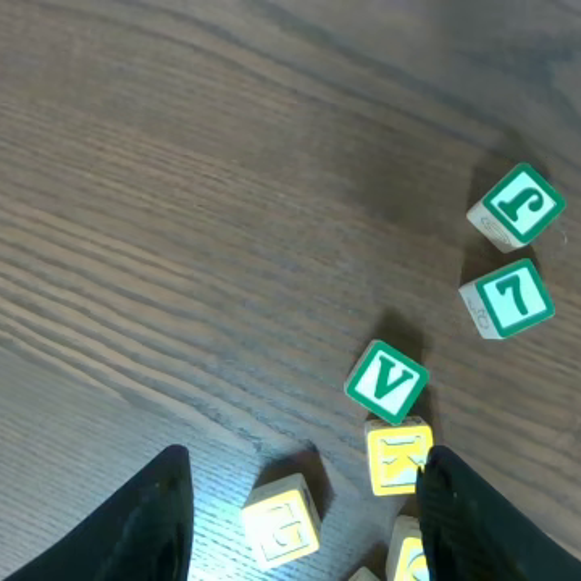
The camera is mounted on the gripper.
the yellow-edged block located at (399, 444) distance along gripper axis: 12 centimeters.
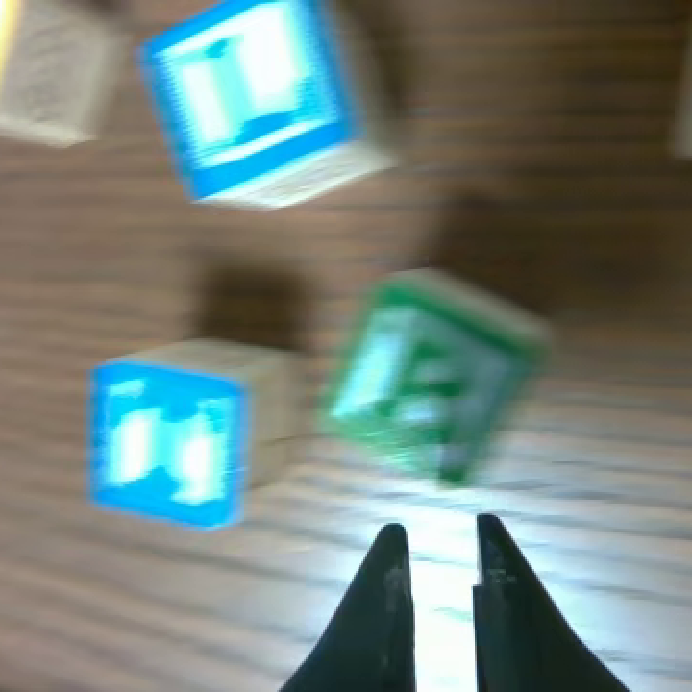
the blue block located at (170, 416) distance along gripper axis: 3 centimeters.
